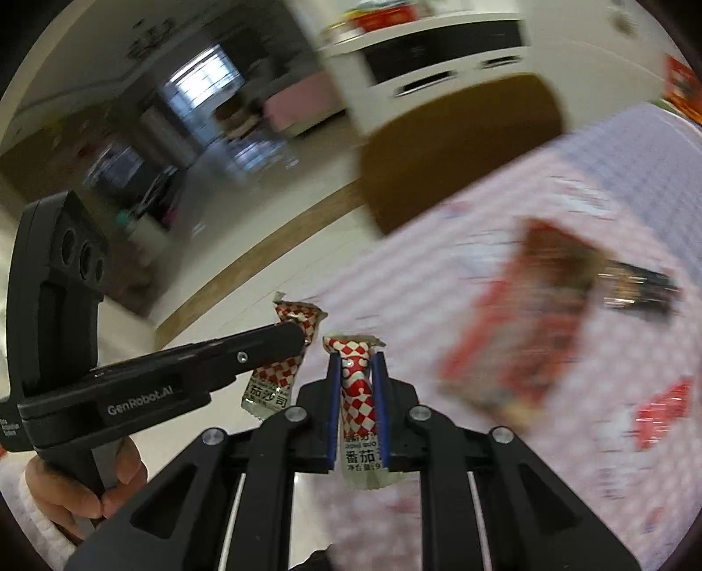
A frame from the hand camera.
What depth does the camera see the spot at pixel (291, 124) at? Looks like 2.20 meters.
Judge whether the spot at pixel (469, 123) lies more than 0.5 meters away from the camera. no
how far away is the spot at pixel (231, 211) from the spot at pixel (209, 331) Just about 1.23 meters.
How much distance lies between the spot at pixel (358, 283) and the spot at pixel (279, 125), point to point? Somewhere around 2.59 meters.
